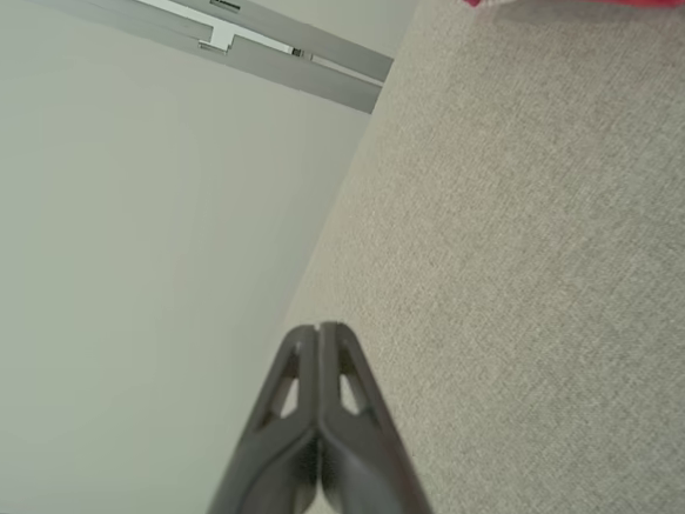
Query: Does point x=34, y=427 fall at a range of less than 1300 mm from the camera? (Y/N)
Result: Y
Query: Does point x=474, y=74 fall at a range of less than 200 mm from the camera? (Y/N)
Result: N
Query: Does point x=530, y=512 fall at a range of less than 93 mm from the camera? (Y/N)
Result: N
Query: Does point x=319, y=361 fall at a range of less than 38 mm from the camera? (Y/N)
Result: N
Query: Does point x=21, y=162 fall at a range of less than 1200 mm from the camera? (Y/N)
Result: Y
